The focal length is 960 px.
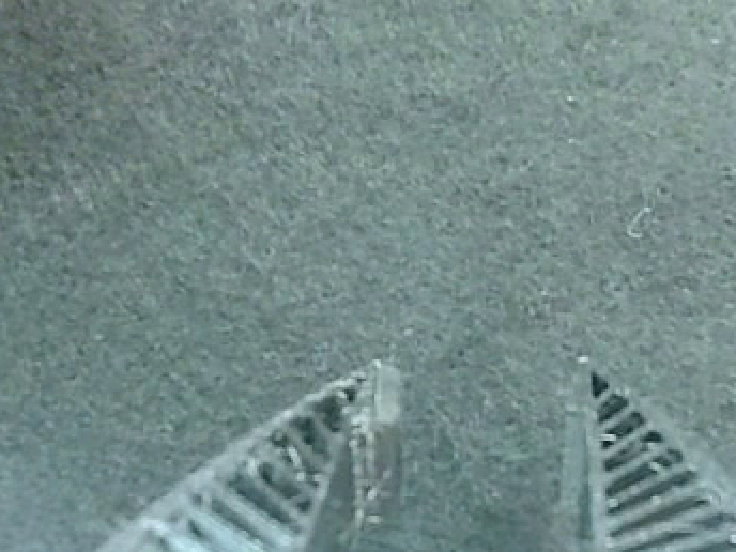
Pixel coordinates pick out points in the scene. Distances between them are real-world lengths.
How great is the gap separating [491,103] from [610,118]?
0.72 inches

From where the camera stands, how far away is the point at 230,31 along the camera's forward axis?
158 mm

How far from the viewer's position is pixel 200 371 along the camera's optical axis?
0.504ft

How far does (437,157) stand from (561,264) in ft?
0.082

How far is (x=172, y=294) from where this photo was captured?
156 millimetres

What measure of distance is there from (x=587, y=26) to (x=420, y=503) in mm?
76

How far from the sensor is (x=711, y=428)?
13.5 centimetres

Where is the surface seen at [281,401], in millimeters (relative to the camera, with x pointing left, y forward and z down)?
(13, 150, 19)

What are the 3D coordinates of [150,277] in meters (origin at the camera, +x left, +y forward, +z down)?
(0.034, 0.157, 0.000)

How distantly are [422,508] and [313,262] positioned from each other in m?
0.041

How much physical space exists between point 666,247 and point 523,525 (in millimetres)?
46

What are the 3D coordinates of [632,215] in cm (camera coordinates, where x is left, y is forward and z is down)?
(-3.9, 14.0, -0.9)

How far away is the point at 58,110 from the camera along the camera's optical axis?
0.164 meters

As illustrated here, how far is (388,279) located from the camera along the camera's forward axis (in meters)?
0.148

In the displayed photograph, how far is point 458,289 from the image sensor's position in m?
0.145

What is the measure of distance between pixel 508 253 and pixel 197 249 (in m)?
0.049

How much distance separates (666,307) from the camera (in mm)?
138

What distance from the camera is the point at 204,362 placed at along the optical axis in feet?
0.504
